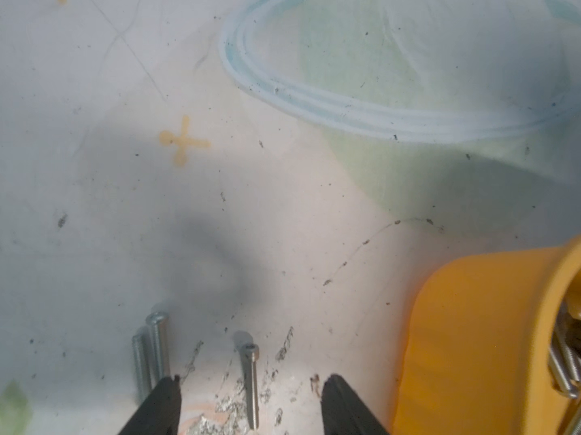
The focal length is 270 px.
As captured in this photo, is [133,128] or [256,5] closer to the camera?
[133,128]

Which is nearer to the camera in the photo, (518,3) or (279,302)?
(279,302)

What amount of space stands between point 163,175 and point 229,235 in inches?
1.62

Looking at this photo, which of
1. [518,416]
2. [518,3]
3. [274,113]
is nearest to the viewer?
[518,416]

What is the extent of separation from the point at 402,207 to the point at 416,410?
0.09 metres

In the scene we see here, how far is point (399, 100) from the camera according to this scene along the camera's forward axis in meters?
0.17

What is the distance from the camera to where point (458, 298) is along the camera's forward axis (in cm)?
13.0

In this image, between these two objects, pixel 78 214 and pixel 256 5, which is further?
pixel 256 5

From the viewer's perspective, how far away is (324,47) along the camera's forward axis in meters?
0.16

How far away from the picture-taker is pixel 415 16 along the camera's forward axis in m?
0.18

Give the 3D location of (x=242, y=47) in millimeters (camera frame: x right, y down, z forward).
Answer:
(-26, -83, 142)

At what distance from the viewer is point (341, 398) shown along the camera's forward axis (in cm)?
8.0

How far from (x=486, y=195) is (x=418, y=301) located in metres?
0.08

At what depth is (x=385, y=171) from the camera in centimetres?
16.3

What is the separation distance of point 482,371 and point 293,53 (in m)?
0.16

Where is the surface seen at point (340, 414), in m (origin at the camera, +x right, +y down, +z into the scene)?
(0.013, 0.051, 0.076)

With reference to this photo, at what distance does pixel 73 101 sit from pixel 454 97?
8.25 inches

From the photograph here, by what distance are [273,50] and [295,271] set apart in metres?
0.11

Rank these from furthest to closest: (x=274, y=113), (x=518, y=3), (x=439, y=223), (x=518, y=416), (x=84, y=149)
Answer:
(x=518, y=3), (x=439, y=223), (x=274, y=113), (x=84, y=149), (x=518, y=416)

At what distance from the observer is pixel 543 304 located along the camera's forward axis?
0.10 metres

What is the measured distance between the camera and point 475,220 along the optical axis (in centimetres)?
17.9

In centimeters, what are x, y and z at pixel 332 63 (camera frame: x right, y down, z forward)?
(2.2, -8.0, 15.9)

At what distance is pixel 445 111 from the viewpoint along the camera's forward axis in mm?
181
